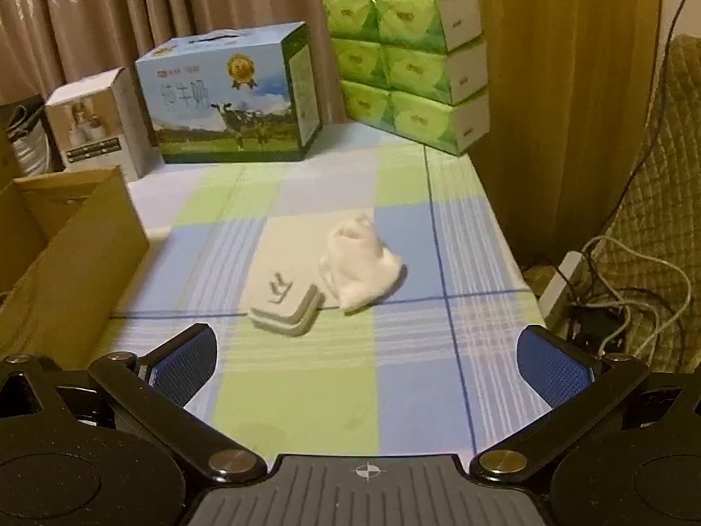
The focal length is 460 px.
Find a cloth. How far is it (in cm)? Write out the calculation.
Position in the image: (361, 265)
Edge pixels: (329, 231), (381, 298)
Span in pixels = √((381 − 329)² + (298 − 231)²) = 85 px
True span ≈ 9.0 cm
Distance from the camera = focal length × true span / span in pixels = 460 × 9.0 / 85 = 48.7 cm
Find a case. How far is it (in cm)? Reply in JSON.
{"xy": [284, 302], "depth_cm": 45.2}
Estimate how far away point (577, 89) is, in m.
0.827
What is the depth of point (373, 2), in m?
0.648
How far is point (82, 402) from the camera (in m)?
0.073
